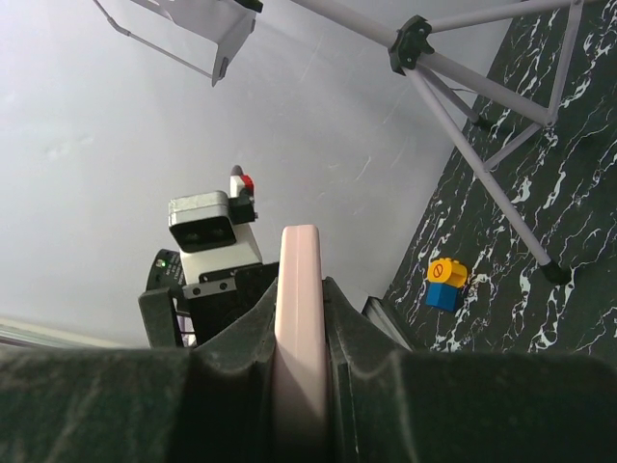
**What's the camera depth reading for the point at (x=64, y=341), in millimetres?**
778 millimetres.

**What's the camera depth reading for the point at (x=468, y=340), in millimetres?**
554 millimetres.

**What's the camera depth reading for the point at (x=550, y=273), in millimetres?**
438 millimetres.

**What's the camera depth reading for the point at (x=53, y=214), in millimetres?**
727 millimetres.

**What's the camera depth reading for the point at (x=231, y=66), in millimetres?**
699 millimetres.

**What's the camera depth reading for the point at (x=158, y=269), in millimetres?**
343 millimetres.

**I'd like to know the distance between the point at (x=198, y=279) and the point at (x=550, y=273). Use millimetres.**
398 millimetres.

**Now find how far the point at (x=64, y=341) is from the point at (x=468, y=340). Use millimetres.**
780 millimetres.

